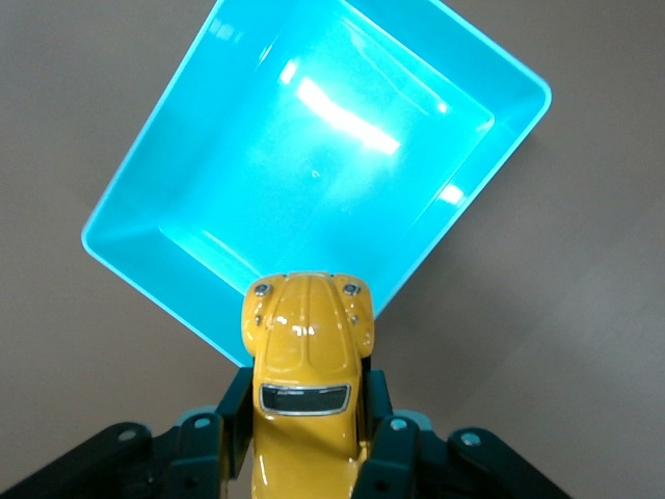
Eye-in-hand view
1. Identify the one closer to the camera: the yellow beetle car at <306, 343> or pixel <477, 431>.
pixel <477, 431>
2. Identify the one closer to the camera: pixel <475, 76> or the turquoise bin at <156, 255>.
pixel <475, 76>
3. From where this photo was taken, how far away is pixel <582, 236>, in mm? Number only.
391
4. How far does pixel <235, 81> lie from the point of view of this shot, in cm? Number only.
38
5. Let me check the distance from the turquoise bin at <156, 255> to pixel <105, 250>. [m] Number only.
0.05
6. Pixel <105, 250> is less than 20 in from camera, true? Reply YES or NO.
YES
